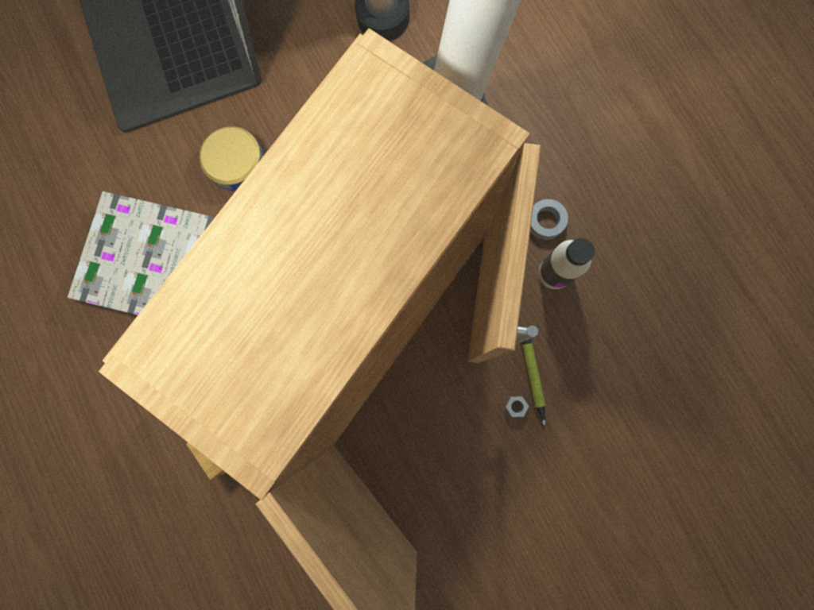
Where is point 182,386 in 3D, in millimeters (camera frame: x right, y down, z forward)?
(-179, 65, 432)

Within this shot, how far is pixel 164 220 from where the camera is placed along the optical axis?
2.434 feet

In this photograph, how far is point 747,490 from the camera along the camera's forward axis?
69.9cm

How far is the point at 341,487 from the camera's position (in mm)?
607

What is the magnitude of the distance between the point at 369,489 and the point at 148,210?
484 mm

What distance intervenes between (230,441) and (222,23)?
66.1 centimetres

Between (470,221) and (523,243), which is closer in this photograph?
(523,243)

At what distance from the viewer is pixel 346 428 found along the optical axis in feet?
2.383

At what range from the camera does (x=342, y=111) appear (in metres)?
0.461

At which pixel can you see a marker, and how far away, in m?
(534, 377), 0.715 m

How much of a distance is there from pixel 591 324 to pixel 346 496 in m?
0.392

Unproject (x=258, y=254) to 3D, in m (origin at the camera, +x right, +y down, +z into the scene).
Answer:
(-0.122, -0.042, 0.446)

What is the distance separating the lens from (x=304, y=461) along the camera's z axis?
0.524 meters

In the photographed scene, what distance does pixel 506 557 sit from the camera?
0.697 meters

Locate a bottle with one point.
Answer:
(566,263)

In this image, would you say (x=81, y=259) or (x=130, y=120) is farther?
(x=130, y=120)

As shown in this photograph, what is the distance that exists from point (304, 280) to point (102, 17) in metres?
0.667

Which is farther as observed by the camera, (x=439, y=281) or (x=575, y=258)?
(x=439, y=281)

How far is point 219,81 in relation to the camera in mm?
791
